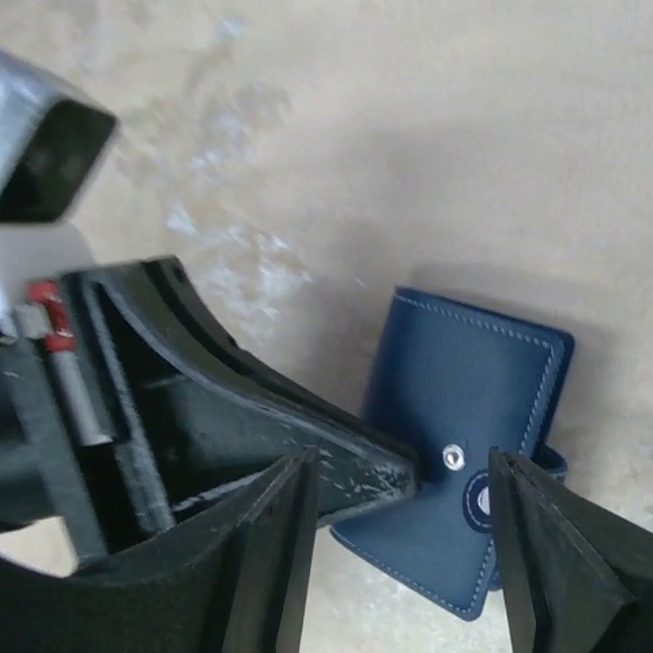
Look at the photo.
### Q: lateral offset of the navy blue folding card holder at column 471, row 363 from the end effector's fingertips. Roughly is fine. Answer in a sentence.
The horizontal offset in the image from the tool tip to the navy blue folding card holder at column 471, row 363 is 24 millimeters to the right.

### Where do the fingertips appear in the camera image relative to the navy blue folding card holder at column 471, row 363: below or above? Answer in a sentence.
The fingertips appear below the navy blue folding card holder at column 471, row 363 in the camera image.

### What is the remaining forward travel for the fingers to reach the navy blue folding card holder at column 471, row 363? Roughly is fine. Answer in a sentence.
Only counting the approach direction, the navy blue folding card holder at column 471, row 363 is forward of the fingertip plane by 63 millimeters.

